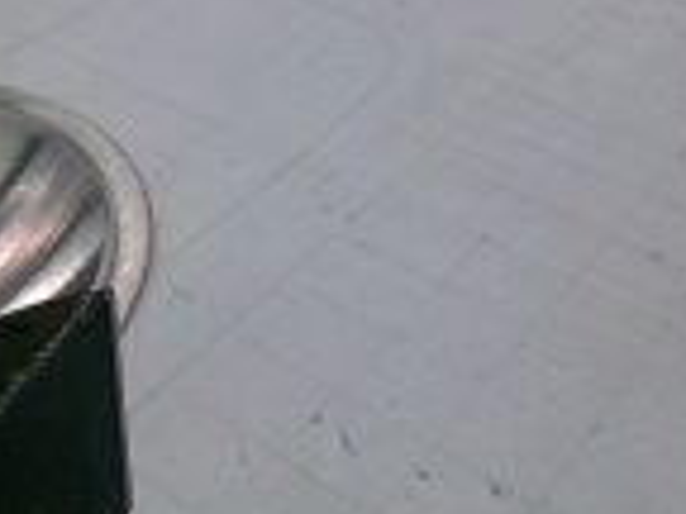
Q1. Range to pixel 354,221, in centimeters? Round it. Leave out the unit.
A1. 26

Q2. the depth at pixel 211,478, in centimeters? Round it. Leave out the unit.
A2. 20

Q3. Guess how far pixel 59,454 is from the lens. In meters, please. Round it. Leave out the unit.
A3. 0.09

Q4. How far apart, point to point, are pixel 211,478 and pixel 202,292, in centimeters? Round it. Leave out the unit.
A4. 5

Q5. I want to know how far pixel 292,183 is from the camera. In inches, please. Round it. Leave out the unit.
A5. 11

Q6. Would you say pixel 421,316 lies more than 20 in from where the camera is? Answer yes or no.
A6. no

